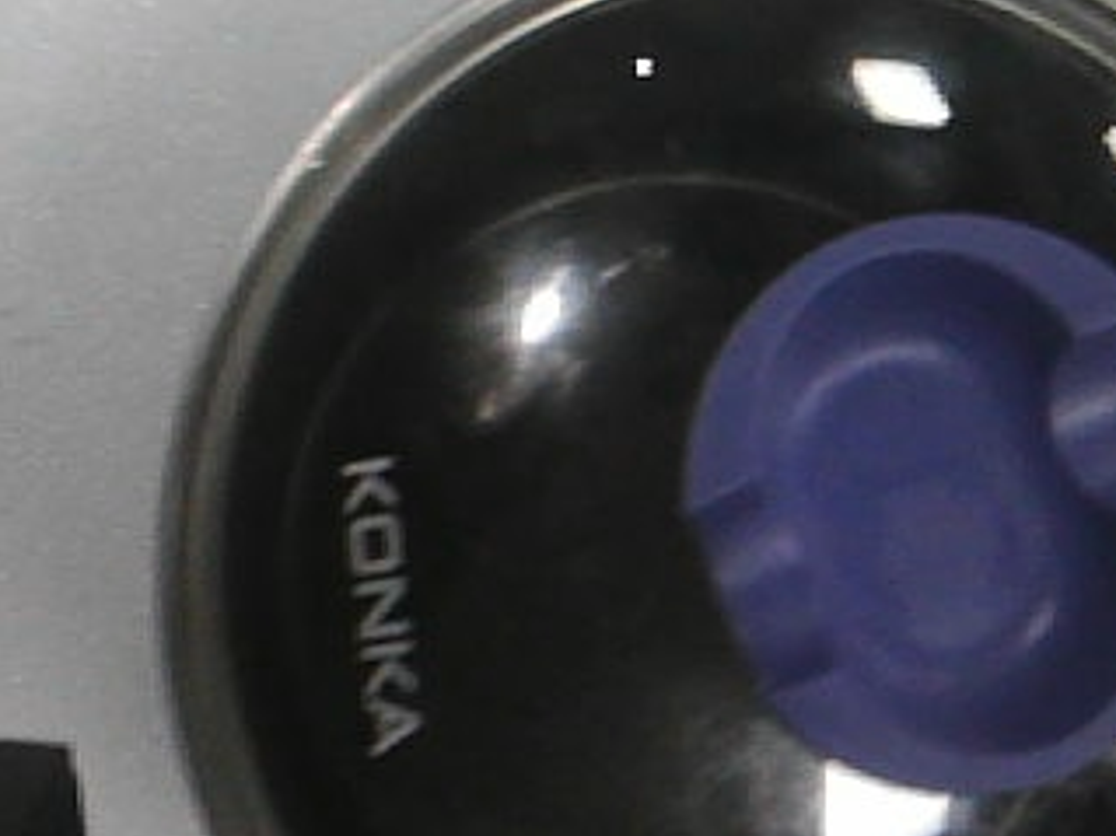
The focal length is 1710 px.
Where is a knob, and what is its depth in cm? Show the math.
Location: (960, 554)
Endpoints: (847, 237), (1066, 779)
Apparent size = sqrt((1066 - 847)^2 + (779 - 237)^2) = 585 px
Physical size ≈ 6.2 cm
Depth = focal length * physical size / apparent size = 1710 * 6.2 / 585 = 18.1 cm
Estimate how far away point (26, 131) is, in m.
0.306
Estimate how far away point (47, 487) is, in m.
0.299
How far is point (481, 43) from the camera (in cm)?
22.2
